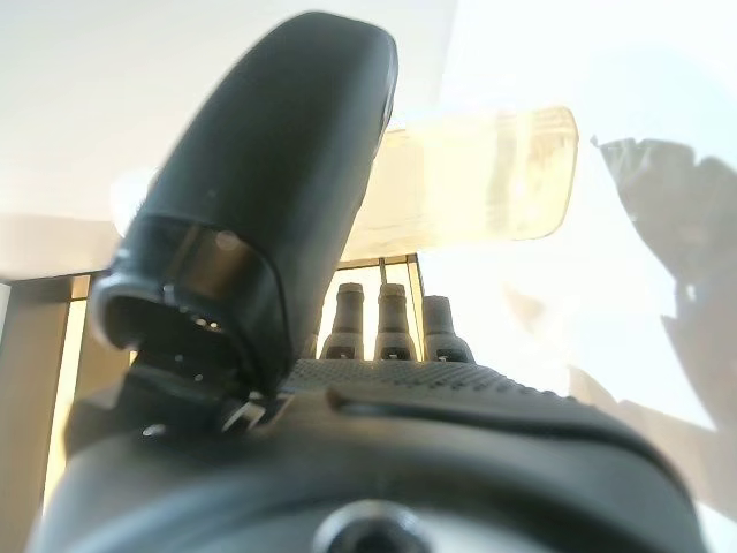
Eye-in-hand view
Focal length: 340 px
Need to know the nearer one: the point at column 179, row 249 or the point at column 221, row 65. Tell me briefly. It looks like the point at column 179, row 249 is nearer.
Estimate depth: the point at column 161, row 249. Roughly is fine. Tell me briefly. Estimated at 4 centimetres.
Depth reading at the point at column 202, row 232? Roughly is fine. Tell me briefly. The point at column 202, row 232 sits about 4 centimetres away.
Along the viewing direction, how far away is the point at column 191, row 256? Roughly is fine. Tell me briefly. The depth is 4 centimetres.
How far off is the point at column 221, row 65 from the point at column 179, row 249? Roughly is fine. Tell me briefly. Best guess: 30 centimetres.
